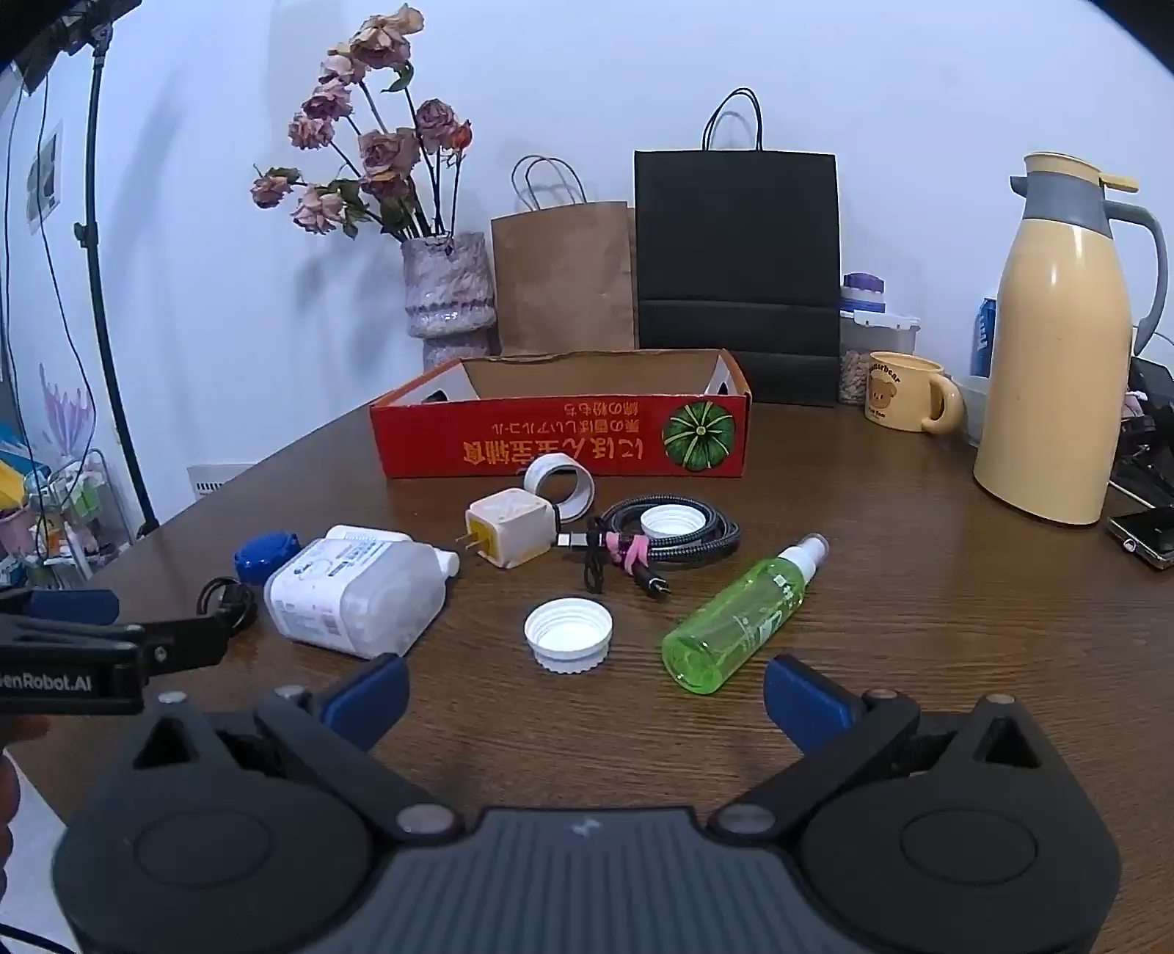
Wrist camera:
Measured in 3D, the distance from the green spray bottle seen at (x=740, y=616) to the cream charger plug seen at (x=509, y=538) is 0.15 meters.
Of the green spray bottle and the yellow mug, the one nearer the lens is the green spray bottle.
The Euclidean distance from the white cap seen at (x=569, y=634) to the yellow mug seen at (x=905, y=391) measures 0.49 meters.
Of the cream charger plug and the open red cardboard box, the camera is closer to the cream charger plug.
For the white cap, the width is 0.04 meters.
